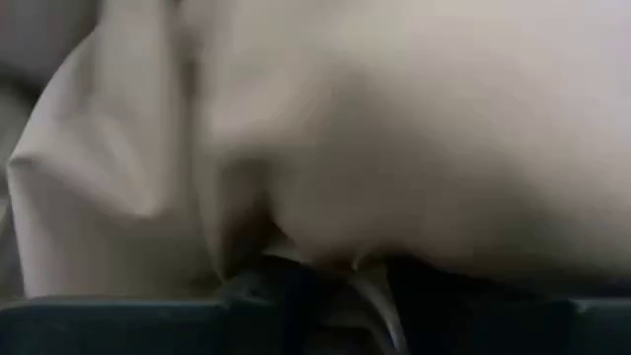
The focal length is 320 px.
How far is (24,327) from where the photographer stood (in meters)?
0.034

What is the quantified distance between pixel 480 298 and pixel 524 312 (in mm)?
13

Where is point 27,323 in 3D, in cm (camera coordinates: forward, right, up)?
(3.3, -3.1, -1.5)

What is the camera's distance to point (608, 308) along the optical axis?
35mm

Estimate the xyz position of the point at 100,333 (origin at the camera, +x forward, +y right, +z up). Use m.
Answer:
(0.034, -0.023, -0.016)

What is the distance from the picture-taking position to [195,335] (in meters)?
0.034

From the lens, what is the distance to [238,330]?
0.039 meters

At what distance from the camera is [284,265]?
0.074m

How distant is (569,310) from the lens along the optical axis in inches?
1.49

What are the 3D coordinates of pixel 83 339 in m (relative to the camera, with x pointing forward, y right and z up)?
(0.034, -0.025, -0.017)

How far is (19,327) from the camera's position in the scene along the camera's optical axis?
0.033 meters

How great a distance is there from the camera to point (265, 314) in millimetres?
55

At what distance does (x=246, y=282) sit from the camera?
66mm

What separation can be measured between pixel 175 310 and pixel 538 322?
46mm
